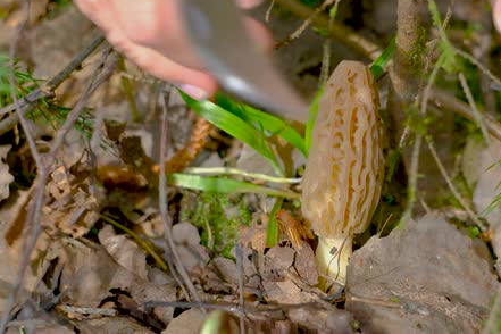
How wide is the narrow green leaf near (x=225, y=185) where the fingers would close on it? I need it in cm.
0.6 centimeters
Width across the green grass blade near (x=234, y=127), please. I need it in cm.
0.9 centimeters
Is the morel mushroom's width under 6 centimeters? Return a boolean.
True
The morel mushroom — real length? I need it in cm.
9.0 centimeters
